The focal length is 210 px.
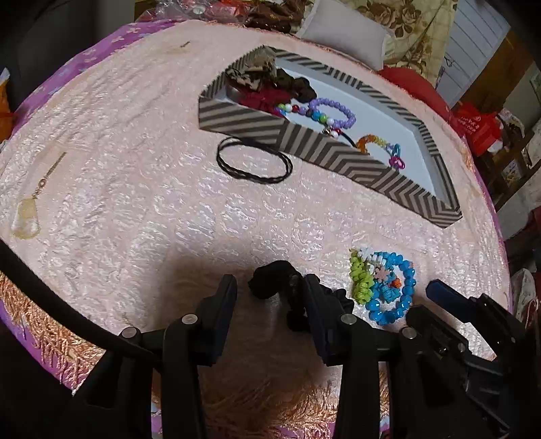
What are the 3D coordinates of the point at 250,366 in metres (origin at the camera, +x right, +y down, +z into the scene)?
(-0.012, 0.086, 0.107)

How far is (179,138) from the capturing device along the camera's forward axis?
0.166 metres

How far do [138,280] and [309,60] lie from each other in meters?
0.374

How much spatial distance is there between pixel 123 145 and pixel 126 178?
0.045m

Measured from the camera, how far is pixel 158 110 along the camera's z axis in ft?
0.579

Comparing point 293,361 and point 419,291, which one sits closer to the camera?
point 293,361

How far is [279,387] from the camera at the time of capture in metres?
0.104

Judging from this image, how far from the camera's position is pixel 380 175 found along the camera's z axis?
0.175 metres

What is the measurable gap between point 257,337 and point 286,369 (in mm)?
30

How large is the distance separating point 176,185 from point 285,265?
10.1cm

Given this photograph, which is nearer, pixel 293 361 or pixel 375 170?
pixel 293 361

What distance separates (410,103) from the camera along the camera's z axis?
426 mm

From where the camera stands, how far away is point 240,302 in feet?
0.405

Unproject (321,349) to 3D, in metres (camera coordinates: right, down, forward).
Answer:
(0.019, 0.046, 0.067)

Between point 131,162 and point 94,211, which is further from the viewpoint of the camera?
point 131,162

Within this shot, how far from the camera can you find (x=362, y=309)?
0.140 meters

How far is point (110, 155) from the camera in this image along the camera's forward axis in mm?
141
